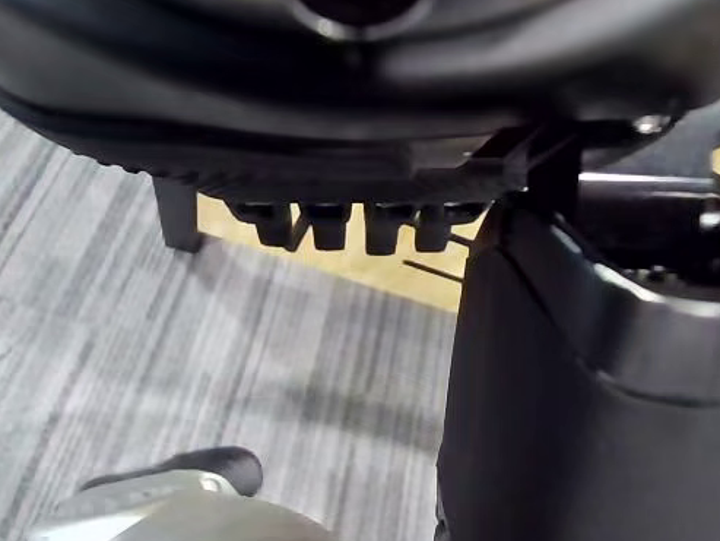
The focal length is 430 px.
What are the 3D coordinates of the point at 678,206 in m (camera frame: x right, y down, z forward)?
(0.039, -0.008, 0.054)

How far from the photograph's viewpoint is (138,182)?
0.573 metres

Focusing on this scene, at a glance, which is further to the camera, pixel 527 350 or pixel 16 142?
pixel 16 142

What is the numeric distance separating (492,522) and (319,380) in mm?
531

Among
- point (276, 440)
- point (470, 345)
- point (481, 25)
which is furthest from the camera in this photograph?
point (276, 440)

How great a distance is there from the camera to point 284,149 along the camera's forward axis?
5.8 centimetres

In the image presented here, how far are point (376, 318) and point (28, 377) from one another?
16.60 inches

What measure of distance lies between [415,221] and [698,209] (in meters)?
0.066

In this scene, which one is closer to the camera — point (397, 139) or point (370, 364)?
point (397, 139)

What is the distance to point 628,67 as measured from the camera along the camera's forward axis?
46 mm

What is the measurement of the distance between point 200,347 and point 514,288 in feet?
1.781

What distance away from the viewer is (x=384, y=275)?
0.597 metres

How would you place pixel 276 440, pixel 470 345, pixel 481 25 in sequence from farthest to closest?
pixel 276 440 > pixel 470 345 > pixel 481 25

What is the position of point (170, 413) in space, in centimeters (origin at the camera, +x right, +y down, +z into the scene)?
(-22.7, 17.1, 51.4)

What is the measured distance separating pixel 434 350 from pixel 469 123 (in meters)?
0.601

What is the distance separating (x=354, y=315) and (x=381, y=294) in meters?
0.053

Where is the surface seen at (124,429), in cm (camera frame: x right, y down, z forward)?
(-27.2, 18.4, 49.7)

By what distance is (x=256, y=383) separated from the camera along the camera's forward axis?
0.549 meters

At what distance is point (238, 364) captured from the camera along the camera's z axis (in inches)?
21.63

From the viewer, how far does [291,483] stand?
0.530m

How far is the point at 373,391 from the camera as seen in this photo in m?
0.588

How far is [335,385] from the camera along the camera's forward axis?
1.892 ft

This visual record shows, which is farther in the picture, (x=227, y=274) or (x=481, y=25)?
(x=227, y=274)
